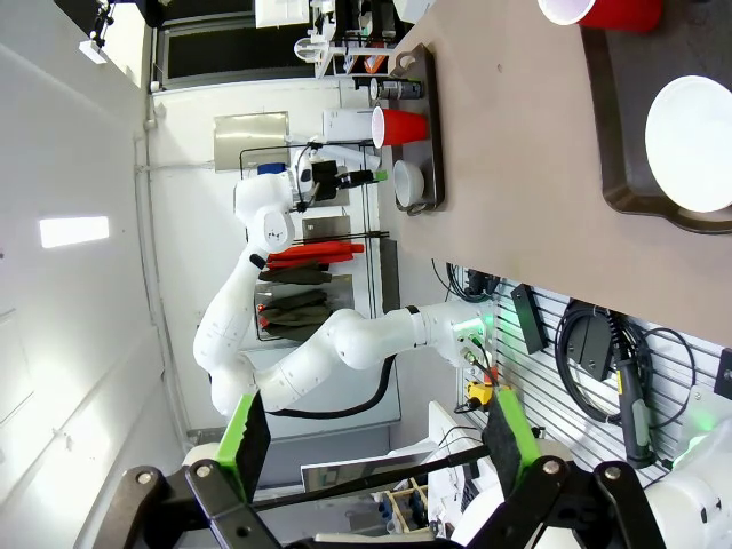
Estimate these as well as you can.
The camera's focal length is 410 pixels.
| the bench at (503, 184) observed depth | 2 ft |
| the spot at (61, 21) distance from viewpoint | 6 ft |
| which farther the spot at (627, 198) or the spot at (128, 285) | the spot at (128, 285) |
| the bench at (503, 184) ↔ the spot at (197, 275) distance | 13 ft |
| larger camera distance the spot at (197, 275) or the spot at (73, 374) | the spot at (197, 275) |
